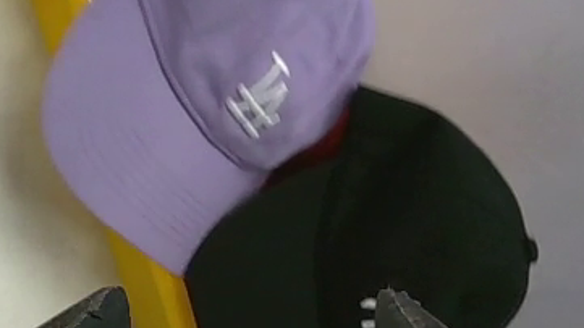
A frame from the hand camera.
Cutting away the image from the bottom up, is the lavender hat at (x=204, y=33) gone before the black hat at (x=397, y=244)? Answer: no
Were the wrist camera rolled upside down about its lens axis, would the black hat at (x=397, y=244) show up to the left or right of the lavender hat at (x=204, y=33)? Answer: left
